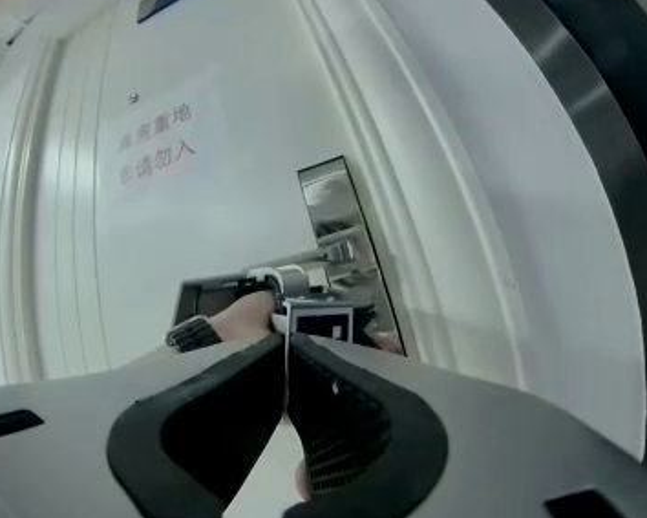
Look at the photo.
**Depth reading at the spot at <328, 112> in centimetres?**
36.7 cm.

**Depth reading at the spot at <384, 101> in centimetres?**
31.0 cm.

**Depth reading at the spot at <223, 108> in centimetres?**
39.7 cm.

**Depth reading at the spot at <57, 240> in centimetres?**
45.3 cm.

**Depth reading at the spot at <59, 306> in centimetres?**
44.3 cm.

